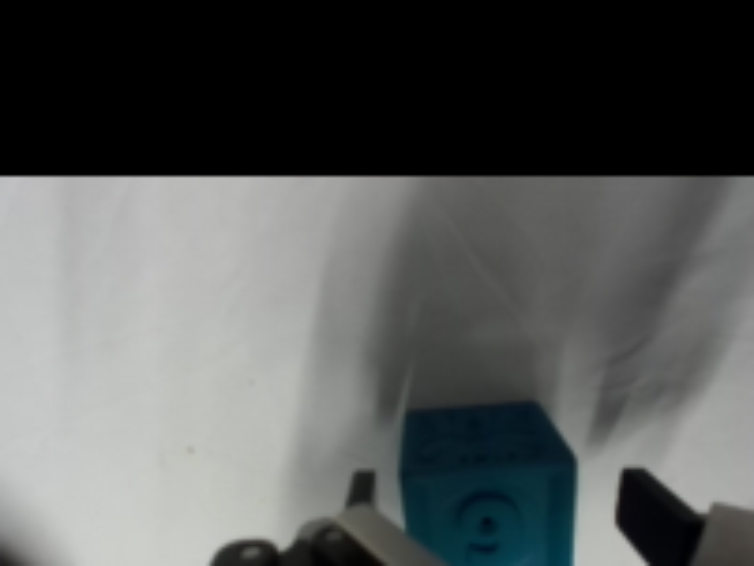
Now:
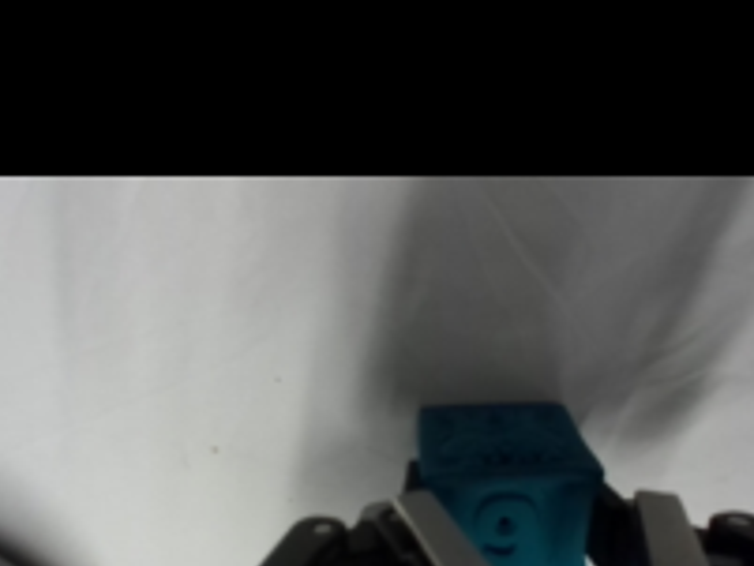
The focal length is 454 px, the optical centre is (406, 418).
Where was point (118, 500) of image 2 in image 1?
[100, 498]
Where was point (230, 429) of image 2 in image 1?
[216, 429]
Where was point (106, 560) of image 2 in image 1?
[86, 559]
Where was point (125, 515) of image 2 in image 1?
[107, 513]
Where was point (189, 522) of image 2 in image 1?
[171, 522]
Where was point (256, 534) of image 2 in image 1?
[239, 534]
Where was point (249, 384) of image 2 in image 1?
[237, 386]
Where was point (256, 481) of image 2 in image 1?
[241, 482]
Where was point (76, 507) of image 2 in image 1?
[58, 505]
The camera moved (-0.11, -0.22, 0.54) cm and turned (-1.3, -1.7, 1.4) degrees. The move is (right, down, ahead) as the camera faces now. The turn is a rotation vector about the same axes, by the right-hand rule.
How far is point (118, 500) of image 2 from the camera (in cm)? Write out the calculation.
In image 1: (100, 498)
Lens distortion: small
With the camera's turn undone = (100, 498) rotated by (1.3, 1.7, -1.4) degrees = (122, 493)
Shift in y = 493 - 500 = -7 px, too small to triangulate
Depth ≈ 20.5 cm
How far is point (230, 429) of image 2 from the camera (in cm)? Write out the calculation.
In image 1: (216, 429)
Lens distortion: small
With the camera's turn undone = (216, 429) rotated by (1.3, 1.7, -1.4) degrees = (232, 423)
Shift in y = 423 - 429 = -6 px, too small to triangulate
Depth ≈ 18.7 cm
